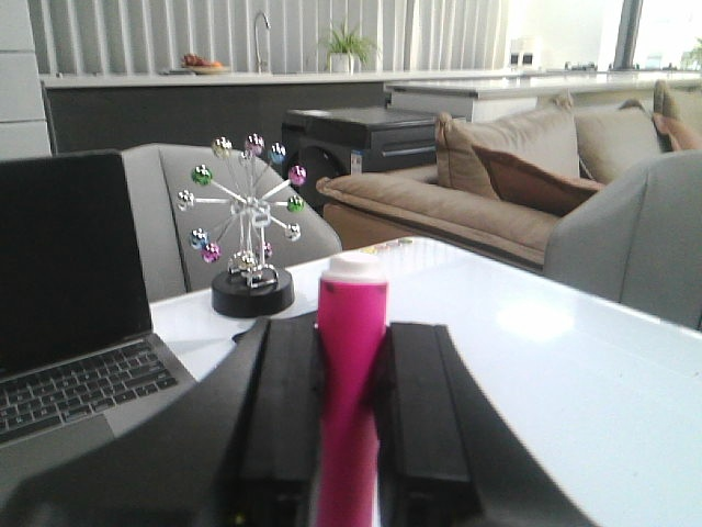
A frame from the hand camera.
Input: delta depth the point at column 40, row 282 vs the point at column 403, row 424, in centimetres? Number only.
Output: 45.7
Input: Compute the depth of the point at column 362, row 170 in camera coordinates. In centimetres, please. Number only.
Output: 197.7
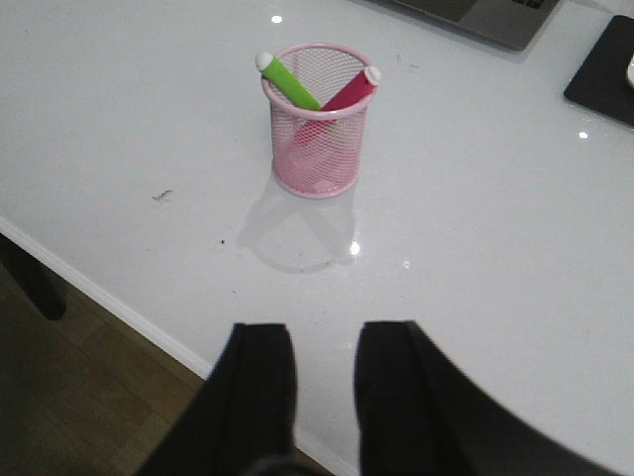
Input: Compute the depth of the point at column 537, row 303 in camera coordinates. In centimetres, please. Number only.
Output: 38.1
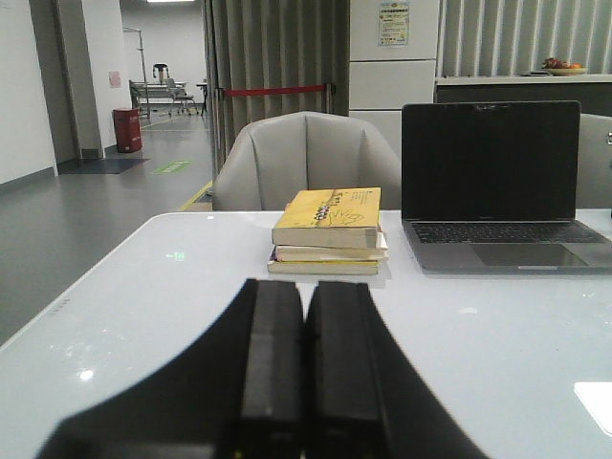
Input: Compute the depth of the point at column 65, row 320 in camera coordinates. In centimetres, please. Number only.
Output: 55.7
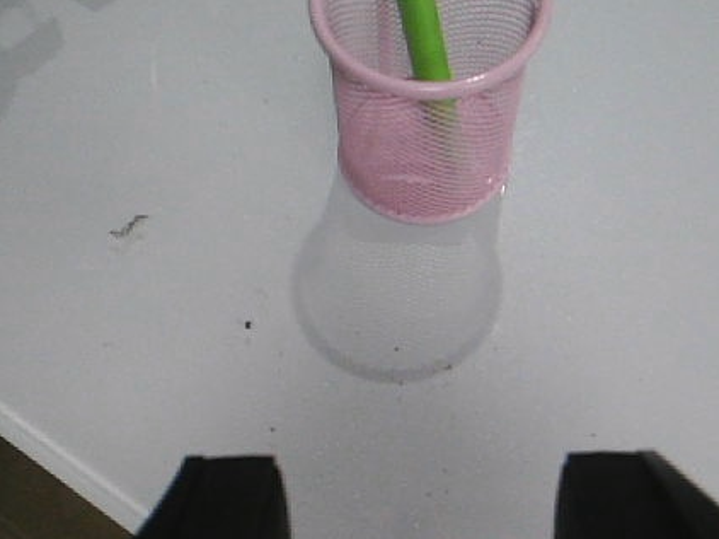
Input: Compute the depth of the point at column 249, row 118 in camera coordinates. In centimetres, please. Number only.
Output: 41.6
